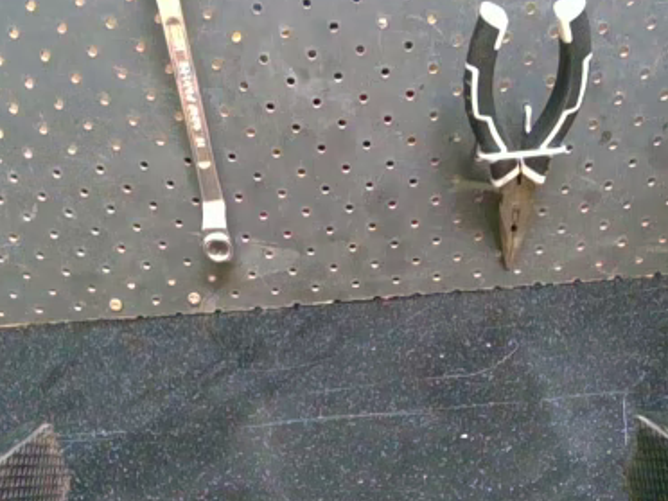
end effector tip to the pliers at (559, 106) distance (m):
0.261
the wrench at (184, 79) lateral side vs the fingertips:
left
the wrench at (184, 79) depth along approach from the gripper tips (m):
0.240
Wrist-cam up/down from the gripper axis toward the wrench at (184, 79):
up
